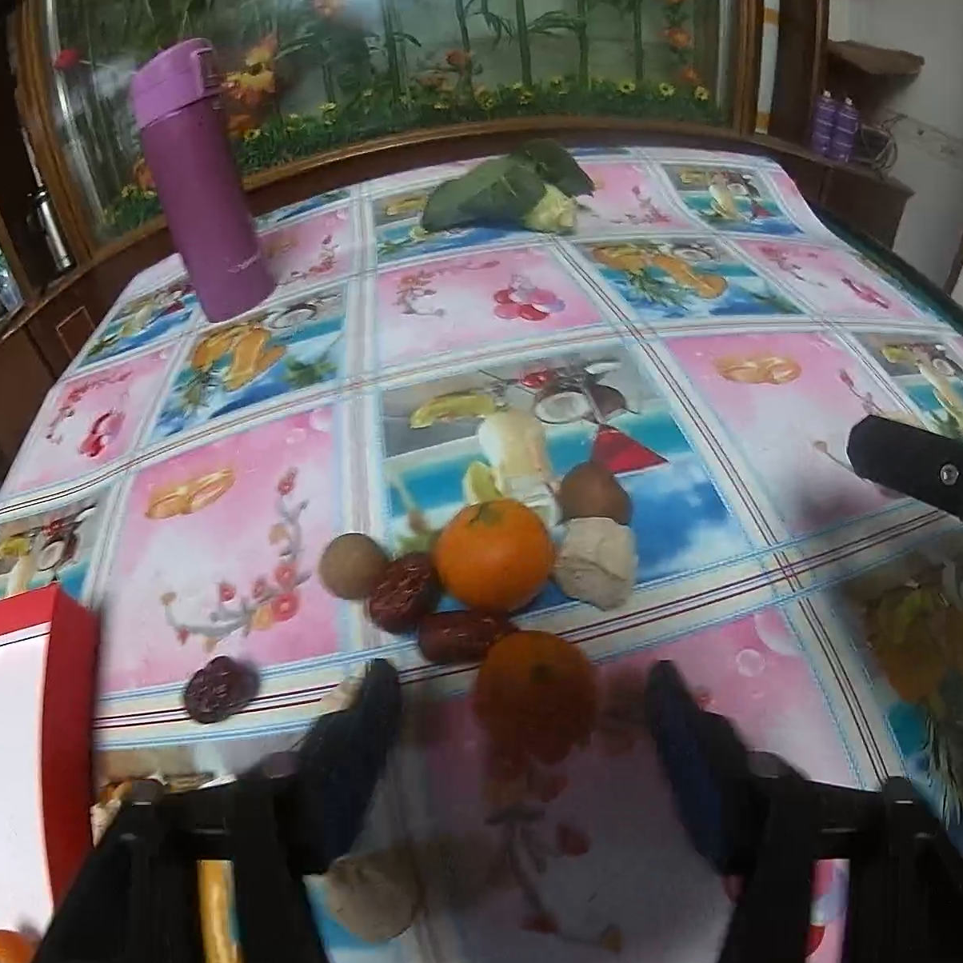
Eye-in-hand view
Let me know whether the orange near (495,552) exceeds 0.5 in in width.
yes
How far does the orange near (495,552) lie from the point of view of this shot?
approximately 13.8 cm
